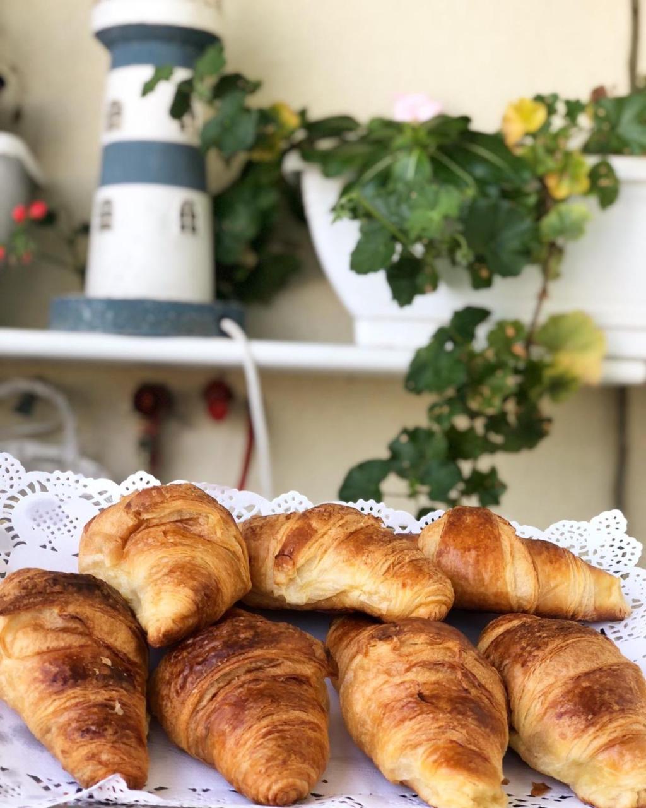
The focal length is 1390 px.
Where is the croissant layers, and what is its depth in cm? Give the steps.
Position in the image: (516, 570)
Endpoints: (420, 535), (628, 611)
Span in the image = √((628 − 420)² + (611 − 535)²) = 221 px
Actual span ≈ 12.0 cm
Distance from the camera = focal length × actual span / span in the image = 1390 × 12.0 / 221 = 75.5 cm
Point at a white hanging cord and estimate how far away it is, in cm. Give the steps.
Position in the image: (253, 404)
Endpoints: (233, 320), (271, 496)
Span in the image = √((271 − 233)² + (496 − 320)²) = 180 px
Actual span ≈ 15.9 cm
Distance from the camera = focal length × actual span / span in the image = 1390 × 15.9 / 180 = 122.8 cm
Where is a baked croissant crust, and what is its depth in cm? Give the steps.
Position in the image: (340, 565)
Endpoints: (247, 545), (452, 591)
Span in the image = √((452 − 247)² + (591 − 545)²) = 210 px
Actual span ≈ 11.1 cm
Distance from the camera = focal length × actual span / span in the image = 1390 × 11.1 / 210 = 73.5 cm
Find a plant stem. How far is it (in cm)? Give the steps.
Position in the image: (539, 302)
Endpoints: (528, 350), (551, 247)
Span in the image = √((551 − 528)² + (350 − 247)²) = 106 px
Actual span ≈ 8.9 cm
Distance from the camera = focal length × actual span / span in the image = 1390 × 8.9 / 106 = 116.7 cm
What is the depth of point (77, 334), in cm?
116.4
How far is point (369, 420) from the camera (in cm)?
136.3
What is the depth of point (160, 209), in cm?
118.1
